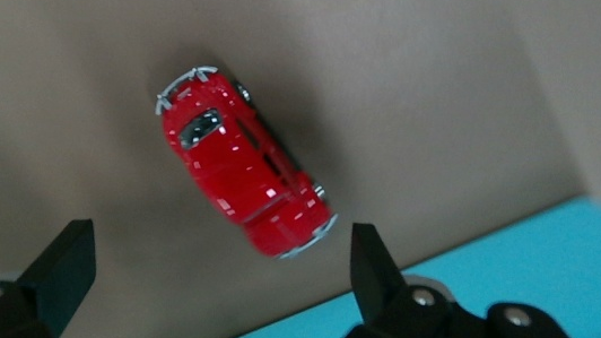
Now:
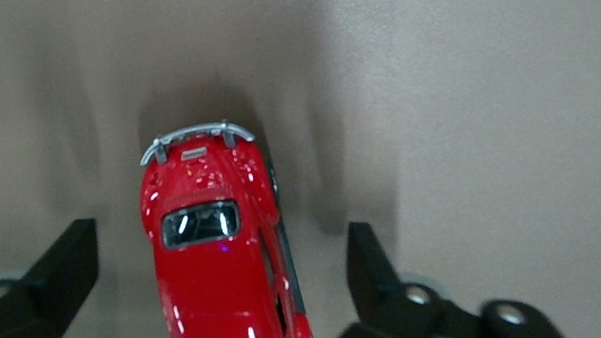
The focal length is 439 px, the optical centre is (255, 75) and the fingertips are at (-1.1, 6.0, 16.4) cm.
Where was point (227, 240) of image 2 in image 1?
[219, 130]
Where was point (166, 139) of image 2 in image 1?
[165, 92]
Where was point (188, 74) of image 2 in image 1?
[163, 48]
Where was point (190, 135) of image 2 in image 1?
[178, 84]
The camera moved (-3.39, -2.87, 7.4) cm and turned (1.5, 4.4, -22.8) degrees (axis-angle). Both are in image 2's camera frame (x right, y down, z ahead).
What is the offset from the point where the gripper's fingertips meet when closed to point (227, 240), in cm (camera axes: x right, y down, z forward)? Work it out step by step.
Match in image 1: (219, 130)
Lens distortion: small
Without the rotation = (219, 130) rotated by (-1.5, -4.4, 22.8) degrees = (164, 117)
Shift in y = 117 - 240 = -123 px
Pixels from centre = 117 - 75 = 42 px
Depth = (focal length · move down - pixels from centre · move ahead) / shift = (439 · (-2.87) - 42 · 7.4) / (-123) = (-1259.93 - 310.8) / (-123) = -1570.73 / (-123) = 12.8 cm
Right of the camera = (x - centre x) · depth / focal length = (227 - 255) · 12.8 / 439 = -0.8 cm
Down from the camera = (y - centre y) · depth / focal length = (240 - 75) · 12.8 / 439 = 4.8 cm
Offset = (right, down, depth) - fingertips = (-0.8, 4.8, 12.8) - (-1.1, 6.0, 16.4) = (0.3, -1.2, -3.6) cm
Would the fingertips close on that exact spot? maybe
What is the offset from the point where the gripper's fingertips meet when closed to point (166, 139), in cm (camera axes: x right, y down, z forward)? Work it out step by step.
Match in image 1: (165, 92)
Lens distortion: small
Without the rotation = (165, 92) rotated by (-1.5, -4.4, 22.8) degrees = (128, 60)
Shift in y = 60 - 139 = -79 px
Pixels from centre = 60 - 75 = -15 px
Depth = (focal length · move down - pixels from centre · move ahead) / shift = (439 · (-2.87) - (-15) · 7.4) / (-79) = (-1259.93 - (-111)) / (-79) = -1148.93 / (-79) = 14.5 cm
Right of the camera = (x - centre x) · depth / focal length = (166 - 255) · 14.5 / 439 = -2.9 cm
Down from the camera = (y - centre y) · depth / focal length = (139 - 75) · 14.5 / 439 = 2.1 cm
Offset = (right, down, depth) - fingertips = (-2.9, 2.1, 14.5) - (-1.1, 6.0, 16.4) = (-1.8, -3.9, -1.9) cm
Would the fingertips close on that exact spot? no
